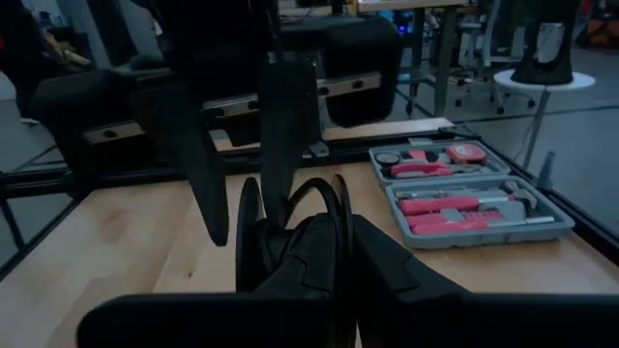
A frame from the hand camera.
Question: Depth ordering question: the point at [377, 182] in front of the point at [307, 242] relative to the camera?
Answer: no

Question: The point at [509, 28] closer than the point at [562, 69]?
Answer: no

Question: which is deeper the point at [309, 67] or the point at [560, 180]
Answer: point at [560, 180]

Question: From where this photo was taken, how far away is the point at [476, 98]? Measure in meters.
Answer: 3.27

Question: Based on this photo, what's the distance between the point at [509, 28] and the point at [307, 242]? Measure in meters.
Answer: 4.19

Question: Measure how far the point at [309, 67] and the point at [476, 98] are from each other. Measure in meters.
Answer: 3.64

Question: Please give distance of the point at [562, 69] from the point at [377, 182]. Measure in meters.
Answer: 1.43

